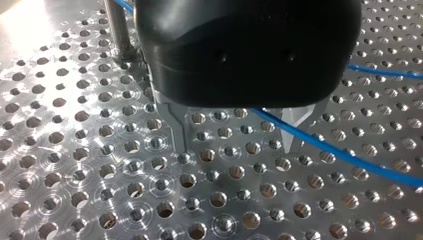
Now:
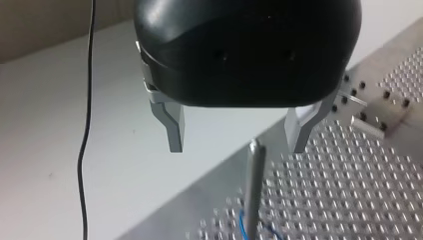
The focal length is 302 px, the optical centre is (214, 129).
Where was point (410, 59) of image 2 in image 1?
out of view
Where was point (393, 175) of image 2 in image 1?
out of view
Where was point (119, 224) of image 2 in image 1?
out of view
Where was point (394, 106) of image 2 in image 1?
out of view
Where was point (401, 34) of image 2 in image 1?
out of view
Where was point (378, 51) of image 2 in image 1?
out of view
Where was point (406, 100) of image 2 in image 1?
out of view
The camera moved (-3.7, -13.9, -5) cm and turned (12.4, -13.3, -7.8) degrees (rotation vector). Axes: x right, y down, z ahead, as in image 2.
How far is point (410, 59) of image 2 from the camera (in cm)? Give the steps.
In image 1: out of view, so can't triangulate
Depth ~ 57.8 cm
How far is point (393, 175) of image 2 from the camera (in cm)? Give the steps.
In image 1: out of view, so can't triangulate
Depth ~ 37.4 cm
